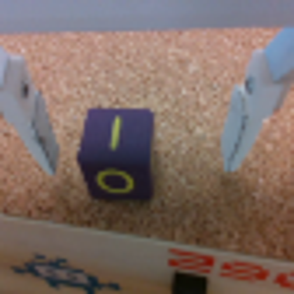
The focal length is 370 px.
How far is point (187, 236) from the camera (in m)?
0.19
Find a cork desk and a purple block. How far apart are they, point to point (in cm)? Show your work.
Cork desk: pixel (183, 71), depth ~ 26.1 cm
Purple block: pixel (117, 152), depth ~ 17.6 cm
Offset across the image ~ 6.9 cm
Depth offset = 26.1 - 17.6 = 8.5 cm
Straight-line distance = sqrt(offset across the image**2 + depth offset**2) = sqrt(6.9**2 + 8.5**2) = 10.9 cm
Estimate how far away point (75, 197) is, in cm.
20.6
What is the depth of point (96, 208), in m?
0.20
